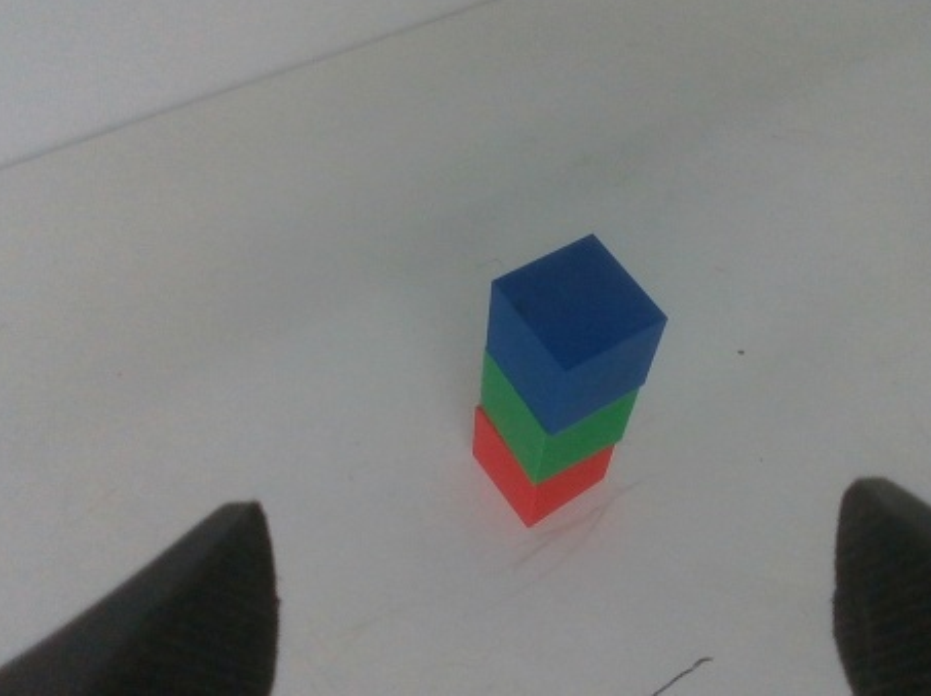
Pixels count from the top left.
Ignore everything else; how wide is the blue cube?
About 6.6 cm.
I want to know how far the blue cube is from the camera.
About 35.2 cm.
